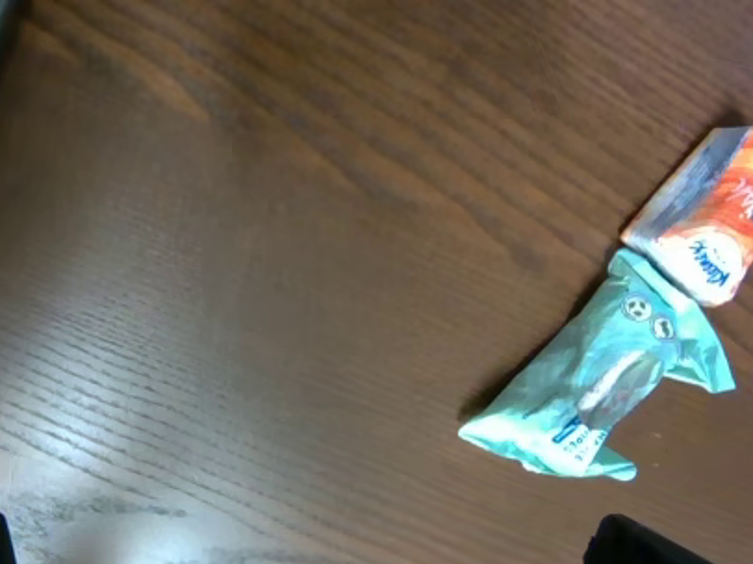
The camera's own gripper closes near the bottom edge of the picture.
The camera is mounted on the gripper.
Estimate the left/right move needed to align the gripper with the orange packet at (733, 193).
Right by 8.1 inches

I want to know how far the green packet at (638, 336) is from the camera.
About 11.2 inches

The orange packet at (733, 193): still ahead of the fingertips after they advance 3 inches in the direction they face? (Y/N)
Y

wrist camera vertical offset from the gripper axis to the orange packet at (733, 193)
Up by 0.4 inches

Does the green packet at (638, 336) lie left or right of the jaws?
Right

